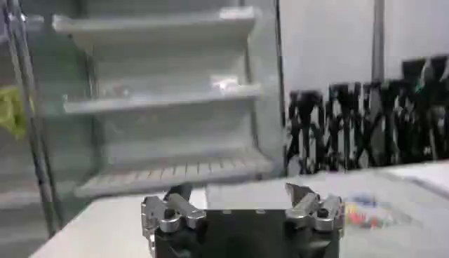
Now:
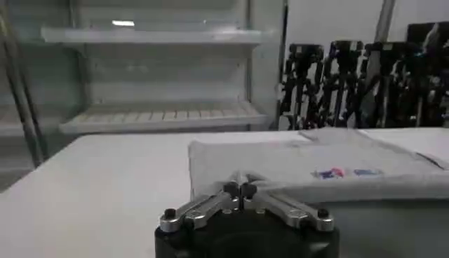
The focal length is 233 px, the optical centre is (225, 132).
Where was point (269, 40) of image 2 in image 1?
[269, 91]
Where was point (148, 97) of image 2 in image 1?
[159, 154]
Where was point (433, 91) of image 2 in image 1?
[441, 121]
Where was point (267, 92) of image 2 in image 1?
[273, 140]
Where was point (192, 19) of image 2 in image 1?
[197, 79]
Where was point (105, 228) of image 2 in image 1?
out of view
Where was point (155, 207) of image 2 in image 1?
out of view
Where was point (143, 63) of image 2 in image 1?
[153, 122]
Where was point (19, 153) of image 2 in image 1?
[35, 221]
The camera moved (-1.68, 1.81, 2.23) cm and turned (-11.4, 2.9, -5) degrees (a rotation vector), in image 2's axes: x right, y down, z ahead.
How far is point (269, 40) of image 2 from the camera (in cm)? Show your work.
In image 1: (269, 91)
Lens distortion: small
With the camera's turn undone = (269, 91) rotated by (11.4, -2.9, 5) degrees = (265, 45)
Parallax in y = 45 - 40 = 5 px, too small to triangulate
Estimated depth: about 101.5 cm
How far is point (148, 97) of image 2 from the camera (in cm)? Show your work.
In image 1: (159, 154)
Lens distortion: small
With the camera's turn undone = (159, 154) rotated by (11.4, -2.9, 5) degrees = (146, 101)
Parallax in y = 101 - 97 = 4 px, too small to triangulate
Estimated depth: about 135.5 cm
